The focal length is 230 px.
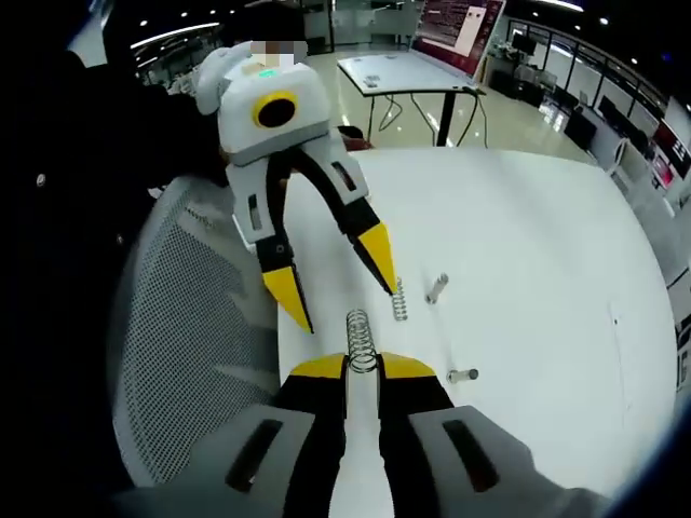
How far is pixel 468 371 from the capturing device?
17.6cm

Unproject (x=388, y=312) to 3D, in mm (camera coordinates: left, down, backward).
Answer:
(-40, 68, -269)

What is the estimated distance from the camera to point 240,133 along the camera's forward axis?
0.106 m

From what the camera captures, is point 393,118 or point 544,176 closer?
point 544,176

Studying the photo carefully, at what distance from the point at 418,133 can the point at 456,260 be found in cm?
188.2

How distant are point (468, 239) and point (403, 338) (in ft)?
0.593

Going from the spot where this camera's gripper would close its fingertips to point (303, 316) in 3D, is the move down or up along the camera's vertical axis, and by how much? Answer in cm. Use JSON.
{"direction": "up", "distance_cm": 2.2}

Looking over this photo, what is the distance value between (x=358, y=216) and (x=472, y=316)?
0.670 ft

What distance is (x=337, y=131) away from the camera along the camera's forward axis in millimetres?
153

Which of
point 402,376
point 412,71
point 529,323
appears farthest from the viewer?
point 412,71

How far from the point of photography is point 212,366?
0.190 metres

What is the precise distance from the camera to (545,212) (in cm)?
34.3

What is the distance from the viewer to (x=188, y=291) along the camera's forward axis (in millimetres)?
192

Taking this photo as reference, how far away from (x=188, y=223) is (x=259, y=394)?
221 mm

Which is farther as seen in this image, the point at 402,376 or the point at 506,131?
the point at 506,131

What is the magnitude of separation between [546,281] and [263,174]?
39.9 cm

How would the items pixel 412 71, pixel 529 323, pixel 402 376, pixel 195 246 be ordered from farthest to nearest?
pixel 412 71, pixel 529 323, pixel 195 246, pixel 402 376

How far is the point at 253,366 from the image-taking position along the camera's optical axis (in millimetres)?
241

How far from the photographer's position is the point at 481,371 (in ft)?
0.712

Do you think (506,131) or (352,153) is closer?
(352,153)

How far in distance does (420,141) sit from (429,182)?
62.48 inches

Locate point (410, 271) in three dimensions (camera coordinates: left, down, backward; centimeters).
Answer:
(-7.4, 2.0, -29.6)

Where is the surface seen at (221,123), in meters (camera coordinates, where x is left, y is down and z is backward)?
(0.075, -0.075, -0.097)

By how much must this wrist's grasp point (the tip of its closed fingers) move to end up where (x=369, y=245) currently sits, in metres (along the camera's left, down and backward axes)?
(-0.006, -0.069, -0.029)

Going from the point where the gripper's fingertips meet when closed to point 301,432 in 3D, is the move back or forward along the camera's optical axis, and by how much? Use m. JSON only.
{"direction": "back", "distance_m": 0.078}

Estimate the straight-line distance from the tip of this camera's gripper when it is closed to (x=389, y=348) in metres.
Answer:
0.132

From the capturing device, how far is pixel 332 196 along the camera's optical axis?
165 millimetres
